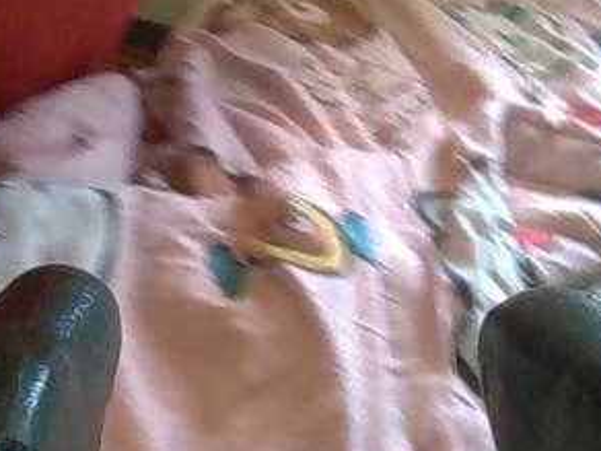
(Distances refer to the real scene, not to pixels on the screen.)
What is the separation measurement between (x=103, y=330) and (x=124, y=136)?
458mm

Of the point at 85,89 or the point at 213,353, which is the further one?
the point at 85,89

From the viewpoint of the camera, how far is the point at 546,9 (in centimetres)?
110.9

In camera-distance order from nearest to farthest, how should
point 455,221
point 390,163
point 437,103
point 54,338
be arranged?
1. point 54,338
2. point 455,221
3. point 390,163
4. point 437,103

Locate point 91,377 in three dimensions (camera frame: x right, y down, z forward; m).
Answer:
(-0.023, 0.016, 0.088)

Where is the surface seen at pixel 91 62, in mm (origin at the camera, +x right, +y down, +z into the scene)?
(-164, -126, 646)

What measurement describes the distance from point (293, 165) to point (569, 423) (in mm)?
435

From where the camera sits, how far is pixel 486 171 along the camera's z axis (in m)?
0.573

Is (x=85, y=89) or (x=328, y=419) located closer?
(x=328, y=419)

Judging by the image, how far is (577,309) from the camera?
0.091 metres

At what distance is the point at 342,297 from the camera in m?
0.410

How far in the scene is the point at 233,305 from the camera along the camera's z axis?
1.291 feet

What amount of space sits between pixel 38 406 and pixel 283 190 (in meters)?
0.398

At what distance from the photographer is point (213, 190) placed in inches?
21.56

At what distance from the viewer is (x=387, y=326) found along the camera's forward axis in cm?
44.0

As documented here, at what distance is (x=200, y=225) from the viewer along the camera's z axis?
452 millimetres

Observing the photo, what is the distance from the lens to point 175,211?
1.500ft

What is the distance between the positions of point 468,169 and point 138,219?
0.789 ft

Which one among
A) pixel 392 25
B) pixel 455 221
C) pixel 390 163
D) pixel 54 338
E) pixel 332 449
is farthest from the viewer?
pixel 392 25

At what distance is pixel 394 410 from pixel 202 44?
462 millimetres

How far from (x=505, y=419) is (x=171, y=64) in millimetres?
653

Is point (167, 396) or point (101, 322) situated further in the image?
point (167, 396)

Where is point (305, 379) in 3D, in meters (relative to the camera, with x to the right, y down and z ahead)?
(0.002, 0.069, 0.369)
